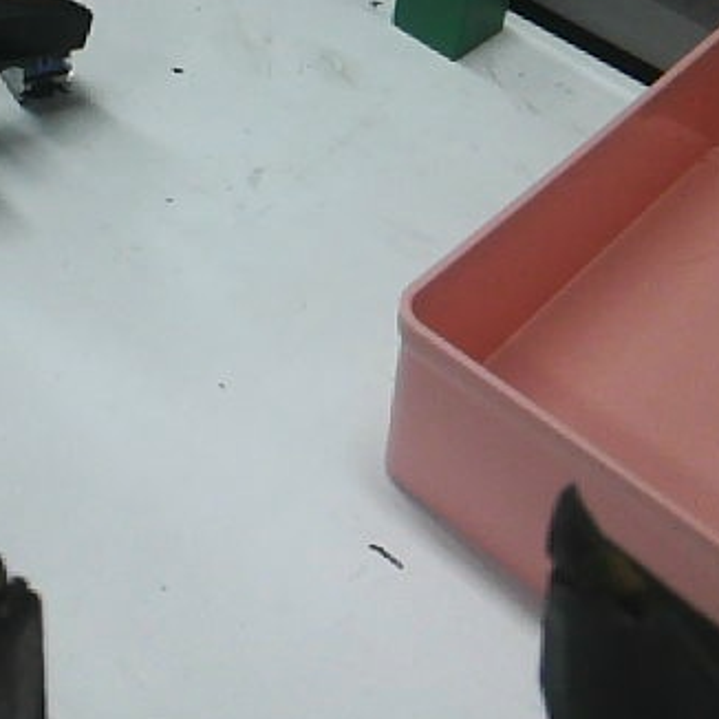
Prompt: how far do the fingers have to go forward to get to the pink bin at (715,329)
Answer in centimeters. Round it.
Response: 38

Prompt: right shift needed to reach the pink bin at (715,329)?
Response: Yes

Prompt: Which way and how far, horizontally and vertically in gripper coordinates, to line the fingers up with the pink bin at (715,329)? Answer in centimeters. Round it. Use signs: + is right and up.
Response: 20, -11

